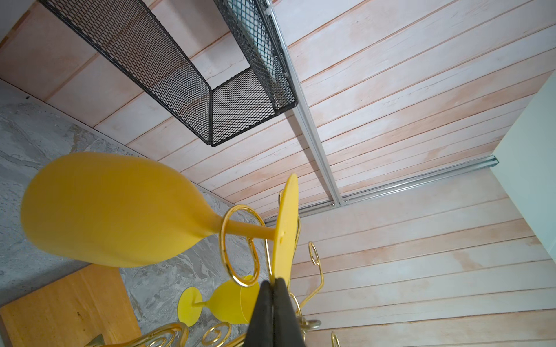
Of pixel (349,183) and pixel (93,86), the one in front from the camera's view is pixel (93,86).
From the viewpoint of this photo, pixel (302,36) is 32 centimeters away.
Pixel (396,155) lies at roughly 66 centimeters from the camera.
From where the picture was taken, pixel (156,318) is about 38 centimeters away.
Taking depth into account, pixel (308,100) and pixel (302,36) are 13 centimeters apart.
